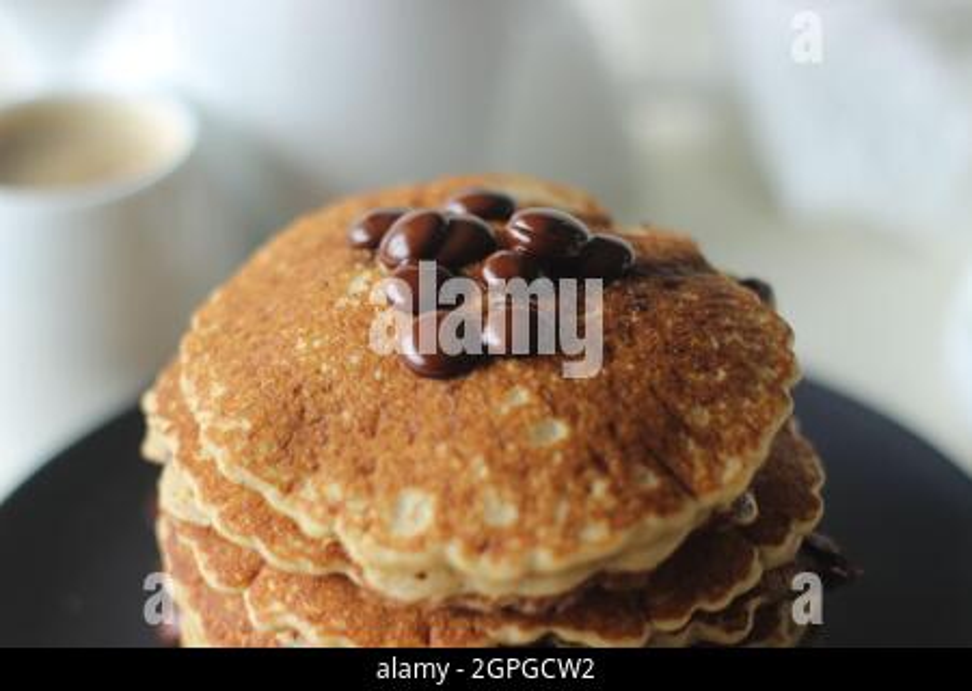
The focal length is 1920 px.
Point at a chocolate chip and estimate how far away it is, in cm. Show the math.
Position in the image: (547, 234)
Edges: (506, 229), (588, 238)
Size in the image = sqrt((588 - 506)**2 + (238 - 229)**2) = 82 px
True size ~ 1.4 cm
Distance = focal length * true size / size in the image = 1920 * 1.4 / 82 = 32.8 cm
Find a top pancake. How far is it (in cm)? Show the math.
Position in the image: (493, 424)
Edges: (150, 398), (778, 424)
Size in the image = sqrt((778 - 150)**2 + (424 - 398)**2) = 629 px
True size ~ 10.1 cm
Distance = focal length * true size / size in the image = 1920 * 10.1 / 629 = 30.8 cm
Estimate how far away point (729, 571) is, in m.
0.321
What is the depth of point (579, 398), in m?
0.307
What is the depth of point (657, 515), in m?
0.298
